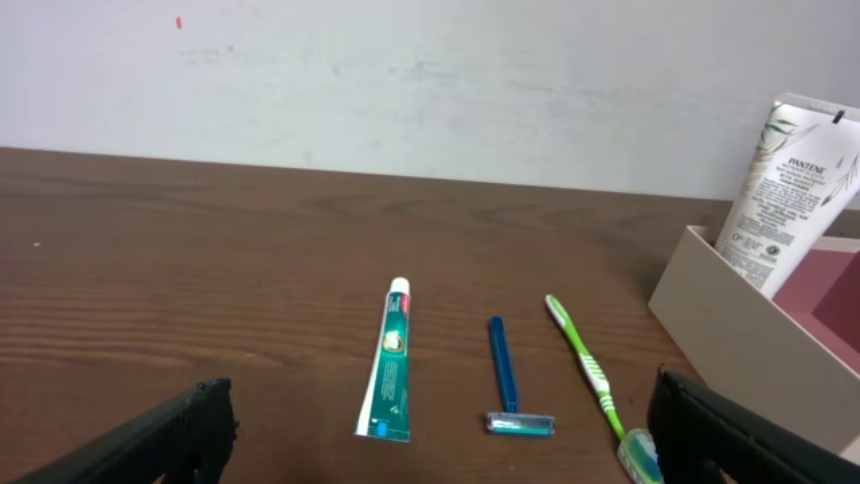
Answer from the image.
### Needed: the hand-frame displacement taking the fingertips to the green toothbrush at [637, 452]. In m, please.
0.125 m to the right, 0.159 m down, 0.111 m forward.

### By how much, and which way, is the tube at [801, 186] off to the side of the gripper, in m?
0.254 m to the right.

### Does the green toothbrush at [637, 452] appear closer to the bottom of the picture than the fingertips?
Yes.

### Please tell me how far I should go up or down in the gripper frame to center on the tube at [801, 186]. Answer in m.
0.024 m down.

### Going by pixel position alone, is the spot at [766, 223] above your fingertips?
Yes.

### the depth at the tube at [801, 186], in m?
Approx. 0.298 m.

